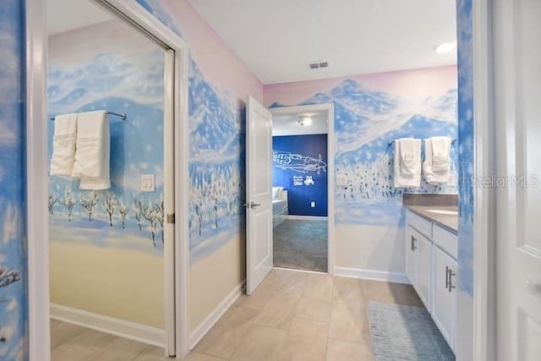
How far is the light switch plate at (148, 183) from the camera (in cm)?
175.0
